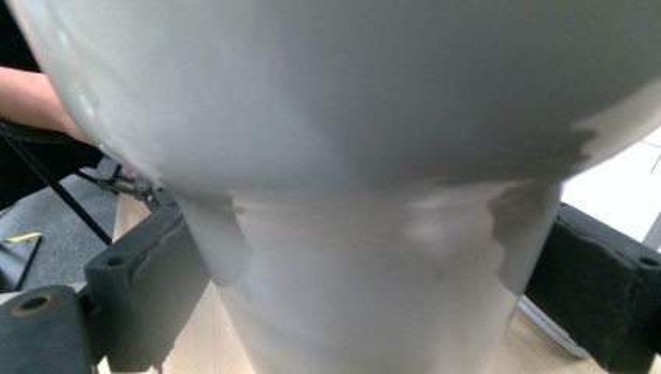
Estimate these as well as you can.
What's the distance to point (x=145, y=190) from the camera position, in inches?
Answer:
8.9
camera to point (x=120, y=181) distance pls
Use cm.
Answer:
22.4
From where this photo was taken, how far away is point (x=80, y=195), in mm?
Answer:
1582
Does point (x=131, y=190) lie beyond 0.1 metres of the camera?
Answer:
Yes.
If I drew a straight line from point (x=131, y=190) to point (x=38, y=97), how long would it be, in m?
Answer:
0.129
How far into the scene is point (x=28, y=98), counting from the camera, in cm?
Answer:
26.8
